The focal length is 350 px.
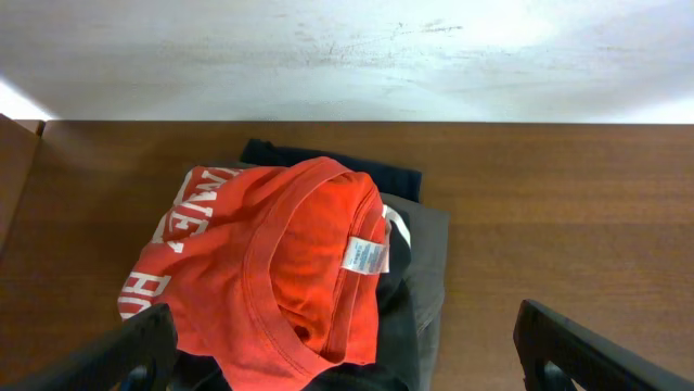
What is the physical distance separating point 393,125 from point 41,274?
0.48 m

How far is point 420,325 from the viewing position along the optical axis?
0.34 m

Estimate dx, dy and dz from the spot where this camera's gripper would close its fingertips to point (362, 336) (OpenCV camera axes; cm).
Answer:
(1.3, 8.6, 20.6)

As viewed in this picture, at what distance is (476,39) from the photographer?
355 millimetres

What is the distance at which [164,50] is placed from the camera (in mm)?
368

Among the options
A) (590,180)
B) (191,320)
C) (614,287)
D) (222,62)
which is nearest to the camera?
(191,320)

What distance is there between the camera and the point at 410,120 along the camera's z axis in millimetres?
500

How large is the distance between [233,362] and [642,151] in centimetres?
58.2

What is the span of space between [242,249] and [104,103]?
1.087 ft

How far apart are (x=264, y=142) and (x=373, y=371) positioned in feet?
1.04

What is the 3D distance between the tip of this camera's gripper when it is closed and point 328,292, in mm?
206

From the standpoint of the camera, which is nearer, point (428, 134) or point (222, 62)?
point (222, 62)

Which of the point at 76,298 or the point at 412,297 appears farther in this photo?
the point at 76,298

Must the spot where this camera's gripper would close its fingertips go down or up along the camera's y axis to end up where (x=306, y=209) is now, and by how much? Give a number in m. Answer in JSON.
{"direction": "up", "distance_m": 0.022}

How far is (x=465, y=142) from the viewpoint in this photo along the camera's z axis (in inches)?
19.39

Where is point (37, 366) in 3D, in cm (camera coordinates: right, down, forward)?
(-34.4, 18.9, 38.7)

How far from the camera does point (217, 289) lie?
277 mm

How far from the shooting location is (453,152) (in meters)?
0.49

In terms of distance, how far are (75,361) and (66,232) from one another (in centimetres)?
48.3

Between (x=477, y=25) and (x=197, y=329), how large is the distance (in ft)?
1.21

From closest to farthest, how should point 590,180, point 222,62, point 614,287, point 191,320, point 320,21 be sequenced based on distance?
point 191,320 < point 320,21 < point 222,62 < point 614,287 < point 590,180

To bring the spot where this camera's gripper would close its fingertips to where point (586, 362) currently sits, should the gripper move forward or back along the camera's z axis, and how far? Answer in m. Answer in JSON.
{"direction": "back", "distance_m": 0.027}

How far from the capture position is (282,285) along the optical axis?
28.0cm

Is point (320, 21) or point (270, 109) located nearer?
point (320, 21)

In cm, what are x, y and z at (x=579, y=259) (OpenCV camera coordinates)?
(29.1, 7.9, 43.9)

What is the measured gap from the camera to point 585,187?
0.47m

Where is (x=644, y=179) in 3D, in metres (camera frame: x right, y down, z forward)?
(0.406, -0.022, 0.477)
